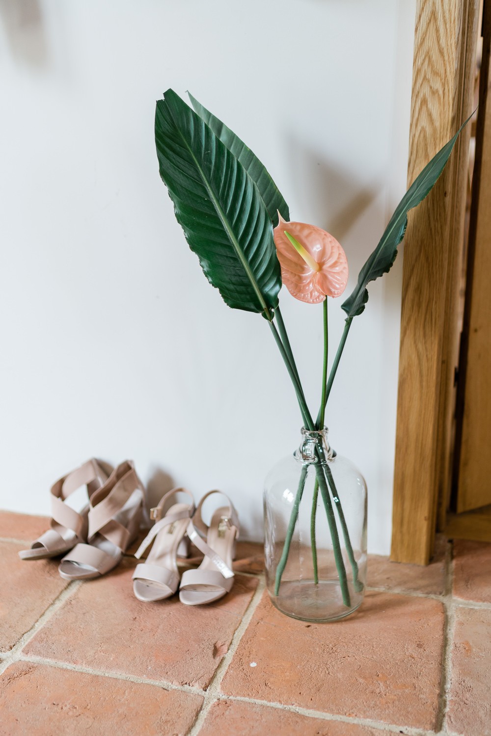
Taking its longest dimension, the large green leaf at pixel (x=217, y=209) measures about 0.36m.
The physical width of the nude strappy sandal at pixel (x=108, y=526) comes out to 0.09m.
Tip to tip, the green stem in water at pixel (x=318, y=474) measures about 0.46m.
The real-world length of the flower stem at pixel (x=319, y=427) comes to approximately 0.45m.
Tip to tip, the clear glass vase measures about 0.30m.
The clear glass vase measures 0.16m across.
